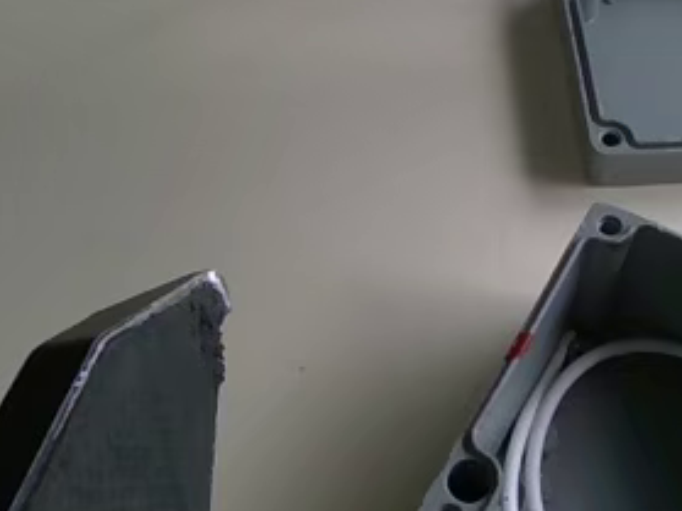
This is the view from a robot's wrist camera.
> Does the spot at pixel (84, 336) sit beyond the 4 centimetres mark from the camera?
A) No
B) Yes
B) Yes
> Give me the depth of the spot at pixel (600, 45).
A) 14.1 centimetres
B) 25.8 centimetres
C) 7.7 centimetres
D) 47.1 centimetres
B) 25.8 centimetres
> Quick one: the spot at pixel (607, 125) nearer the lens than the spot at pixel (174, 480)?
A) No
B) Yes
A) No
